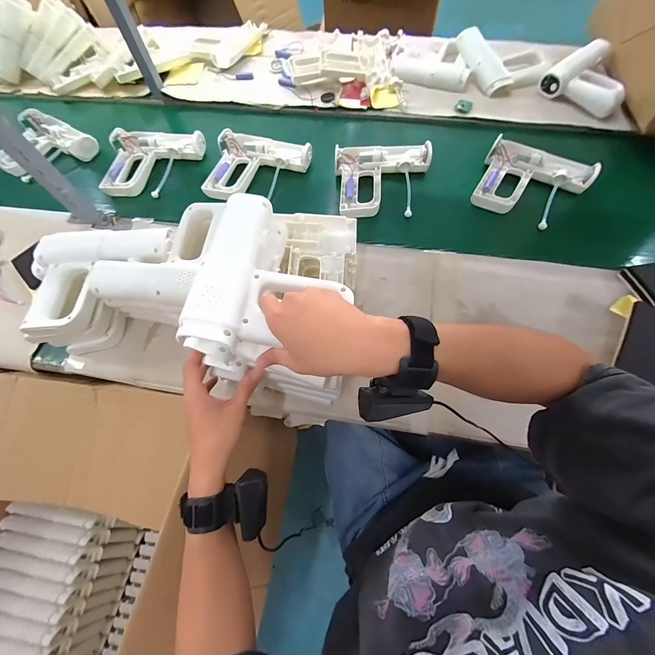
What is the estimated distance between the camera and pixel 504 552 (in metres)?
0.328

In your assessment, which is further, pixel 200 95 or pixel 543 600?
pixel 200 95

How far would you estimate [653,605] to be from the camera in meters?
0.178

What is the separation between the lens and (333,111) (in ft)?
2.487

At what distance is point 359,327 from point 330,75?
2.937ft

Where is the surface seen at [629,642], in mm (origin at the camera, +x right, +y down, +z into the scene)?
(180, 188, 175)

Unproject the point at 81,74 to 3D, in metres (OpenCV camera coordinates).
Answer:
(-0.695, -0.713, 0.828)

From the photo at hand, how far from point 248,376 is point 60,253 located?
0.402 meters

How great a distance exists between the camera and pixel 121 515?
523 millimetres

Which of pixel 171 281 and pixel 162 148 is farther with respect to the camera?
pixel 162 148

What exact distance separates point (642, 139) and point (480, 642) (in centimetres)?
99.9

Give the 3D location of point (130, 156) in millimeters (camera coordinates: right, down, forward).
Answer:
(-485, -421, 721)

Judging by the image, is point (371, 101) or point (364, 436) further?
point (371, 101)

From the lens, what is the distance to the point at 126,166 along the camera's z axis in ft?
2.290

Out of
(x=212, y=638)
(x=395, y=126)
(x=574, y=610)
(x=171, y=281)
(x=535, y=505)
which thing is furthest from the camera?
(x=395, y=126)

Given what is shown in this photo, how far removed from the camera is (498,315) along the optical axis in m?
0.531

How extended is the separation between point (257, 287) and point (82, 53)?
1.090 meters

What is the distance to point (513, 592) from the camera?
0.263m

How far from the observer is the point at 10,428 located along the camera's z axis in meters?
0.524

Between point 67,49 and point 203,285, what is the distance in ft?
3.493

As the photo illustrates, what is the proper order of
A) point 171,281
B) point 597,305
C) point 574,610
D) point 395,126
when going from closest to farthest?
point 574,610, point 171,281, point 597,305, point 395,126

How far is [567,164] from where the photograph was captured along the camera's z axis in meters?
0.613

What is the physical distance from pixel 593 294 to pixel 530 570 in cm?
48.2
